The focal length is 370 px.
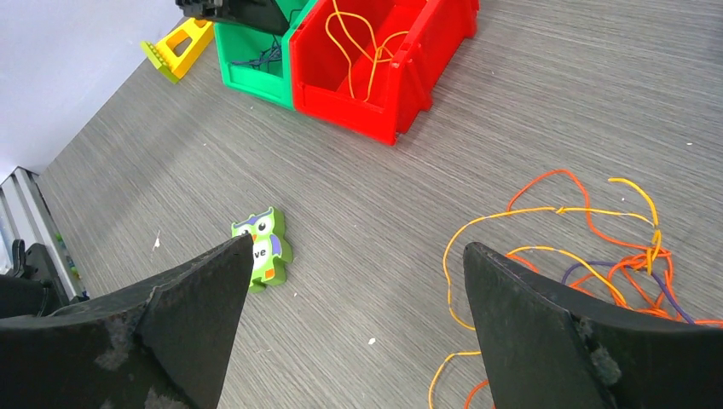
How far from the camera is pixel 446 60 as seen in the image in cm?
34.5

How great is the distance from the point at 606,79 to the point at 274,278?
1.032 ft

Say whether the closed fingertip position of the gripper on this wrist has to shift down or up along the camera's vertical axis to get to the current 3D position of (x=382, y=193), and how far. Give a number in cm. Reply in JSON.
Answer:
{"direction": "up", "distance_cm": 2.7}

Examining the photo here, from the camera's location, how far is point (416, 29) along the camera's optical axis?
279 millimetres

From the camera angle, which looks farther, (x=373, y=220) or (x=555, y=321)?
(x=373, y=220)

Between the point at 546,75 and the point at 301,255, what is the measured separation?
0.861 ft

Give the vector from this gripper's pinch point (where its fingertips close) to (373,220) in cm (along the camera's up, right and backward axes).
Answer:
(0.4, 1.2, -16.8)

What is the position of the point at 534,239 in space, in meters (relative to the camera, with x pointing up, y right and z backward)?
(-0.024, 0.122, -0.263)

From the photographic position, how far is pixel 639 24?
0.30m

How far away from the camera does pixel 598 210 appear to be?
254 millimetres

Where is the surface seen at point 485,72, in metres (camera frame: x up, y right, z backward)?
(0.121, 0.111, -0.335)

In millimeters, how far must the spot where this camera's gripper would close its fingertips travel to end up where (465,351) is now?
150

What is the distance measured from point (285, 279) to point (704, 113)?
0.34 metres

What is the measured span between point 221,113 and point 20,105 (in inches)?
14.77

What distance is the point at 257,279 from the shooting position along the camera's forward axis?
0.32 meters

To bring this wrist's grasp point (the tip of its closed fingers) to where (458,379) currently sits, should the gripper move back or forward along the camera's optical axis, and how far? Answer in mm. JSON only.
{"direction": "forward", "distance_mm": 97}

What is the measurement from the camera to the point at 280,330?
31.0cm

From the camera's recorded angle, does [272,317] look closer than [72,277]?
Yes

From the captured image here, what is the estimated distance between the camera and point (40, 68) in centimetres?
56.3

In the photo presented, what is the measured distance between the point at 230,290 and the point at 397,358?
0.18 m

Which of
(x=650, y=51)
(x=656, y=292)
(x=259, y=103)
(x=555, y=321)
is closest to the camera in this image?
(x=555, y=321)

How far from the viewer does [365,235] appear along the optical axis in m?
0.32

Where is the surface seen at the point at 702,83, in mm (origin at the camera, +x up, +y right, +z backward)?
(88, 243, -261)

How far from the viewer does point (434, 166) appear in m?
0.32

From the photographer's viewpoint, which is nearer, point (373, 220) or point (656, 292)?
point (656, 292)

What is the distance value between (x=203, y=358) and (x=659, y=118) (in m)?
0.32

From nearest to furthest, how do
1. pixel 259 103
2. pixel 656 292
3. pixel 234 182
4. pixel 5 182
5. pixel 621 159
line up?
pixel 656 292 < pixel 621 159 < pixel 234 182 < pixel 259 103 < pixel 5 182
